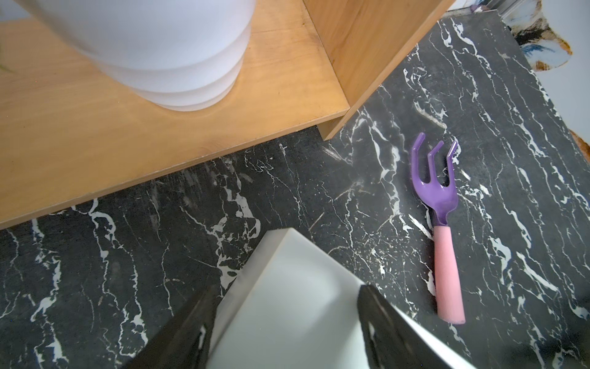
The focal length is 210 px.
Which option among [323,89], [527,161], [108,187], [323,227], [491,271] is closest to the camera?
[108,187]

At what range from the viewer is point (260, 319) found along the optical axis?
8.1 centimetres

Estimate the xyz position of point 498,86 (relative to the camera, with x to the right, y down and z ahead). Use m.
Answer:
(0.335, -0.141, 0.328)

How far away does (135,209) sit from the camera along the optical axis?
0.682ft

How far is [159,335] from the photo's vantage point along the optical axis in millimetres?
66

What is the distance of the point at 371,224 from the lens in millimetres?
248

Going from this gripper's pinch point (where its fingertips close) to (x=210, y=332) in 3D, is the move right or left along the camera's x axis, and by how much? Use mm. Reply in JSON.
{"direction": "left", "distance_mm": 32}

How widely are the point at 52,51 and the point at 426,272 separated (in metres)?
0.403

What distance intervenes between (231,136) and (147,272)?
15.3cm

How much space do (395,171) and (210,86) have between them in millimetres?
236

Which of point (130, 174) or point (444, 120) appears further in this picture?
point (444, 120)

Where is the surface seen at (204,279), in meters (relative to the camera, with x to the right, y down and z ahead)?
(-0.085, 0.092, 0.207)

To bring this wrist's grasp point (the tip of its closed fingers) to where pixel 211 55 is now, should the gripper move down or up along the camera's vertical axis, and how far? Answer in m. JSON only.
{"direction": "up", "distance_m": 0.110}

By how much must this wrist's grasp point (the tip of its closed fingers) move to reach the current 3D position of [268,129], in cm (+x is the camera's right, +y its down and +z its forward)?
(-1.7, -9.0, 7.4)

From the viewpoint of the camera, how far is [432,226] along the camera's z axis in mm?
262

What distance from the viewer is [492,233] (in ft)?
0.904

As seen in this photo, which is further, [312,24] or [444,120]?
[444,120]

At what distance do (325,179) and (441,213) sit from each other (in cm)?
15.6

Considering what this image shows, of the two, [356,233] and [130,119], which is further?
[356,233]

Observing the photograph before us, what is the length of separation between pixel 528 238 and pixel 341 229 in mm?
276

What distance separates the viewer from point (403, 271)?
0.803ft

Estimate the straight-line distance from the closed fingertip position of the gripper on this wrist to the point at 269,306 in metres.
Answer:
0.015

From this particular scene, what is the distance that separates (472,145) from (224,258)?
36.4 centimetres

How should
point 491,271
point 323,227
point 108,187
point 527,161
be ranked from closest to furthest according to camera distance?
1. point 108,187
2. point 323,227
3. point 491,271
4. point 527,161

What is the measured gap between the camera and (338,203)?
0.246 m

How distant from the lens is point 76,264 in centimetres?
19.2

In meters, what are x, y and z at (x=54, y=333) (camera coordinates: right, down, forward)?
(-0.205, 0.126, 0.180)
